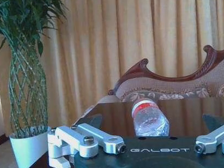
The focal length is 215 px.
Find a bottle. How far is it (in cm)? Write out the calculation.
Pixel: (150, 118)
Endpoints: (132, 118), (166, 118)
Size in pixels = 166 − 132 = 34 px
True size ≈ 6.8 cm
Depth = focal length × true size / size in pixels = 215 × 6.8 / 34 = 43.0 cm
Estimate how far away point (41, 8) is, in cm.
175.7
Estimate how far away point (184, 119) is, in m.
0.52
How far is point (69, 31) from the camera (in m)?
2.45
